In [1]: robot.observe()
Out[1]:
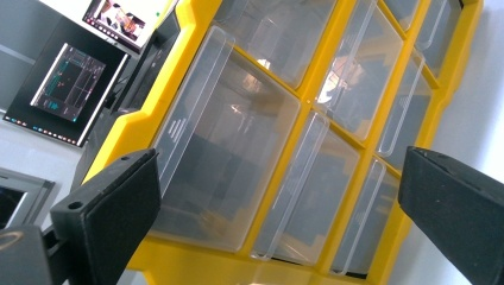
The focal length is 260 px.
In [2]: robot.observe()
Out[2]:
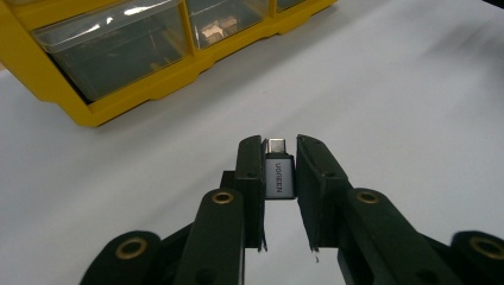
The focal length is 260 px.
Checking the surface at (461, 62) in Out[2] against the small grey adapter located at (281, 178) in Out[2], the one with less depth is the small grey adapter located at (281, 178) in Out[2].
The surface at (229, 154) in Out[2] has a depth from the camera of 0.250 m.
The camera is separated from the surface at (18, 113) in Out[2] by 0.269 m.
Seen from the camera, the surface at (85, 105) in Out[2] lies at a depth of 0.235 m.
